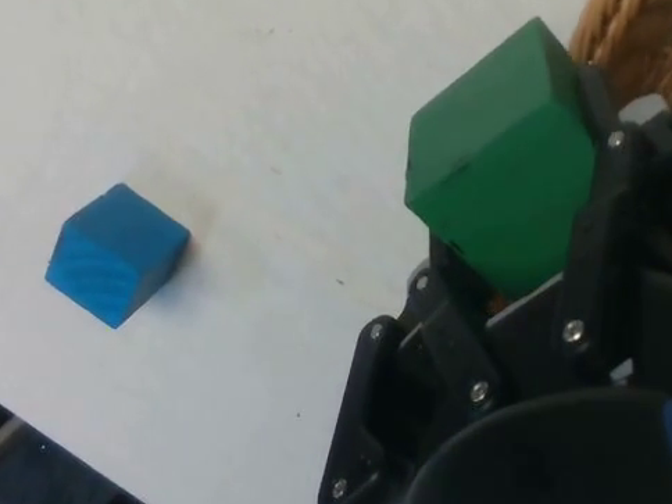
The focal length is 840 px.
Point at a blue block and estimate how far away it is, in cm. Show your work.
Pixel: (121, 247)
Opposite edges: (79, 303), (150, 203)
Apparent size = √((150 - 79)² + (303 - 203)²) = 123 px
True size ≈ 6.8 cm
Distance from the camera = focal length · true size / apparent size = 840 · 6.8 / 123 = 46.4 cm
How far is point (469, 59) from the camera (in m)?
0.378
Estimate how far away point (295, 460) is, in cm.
56.0
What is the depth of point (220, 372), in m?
0.541
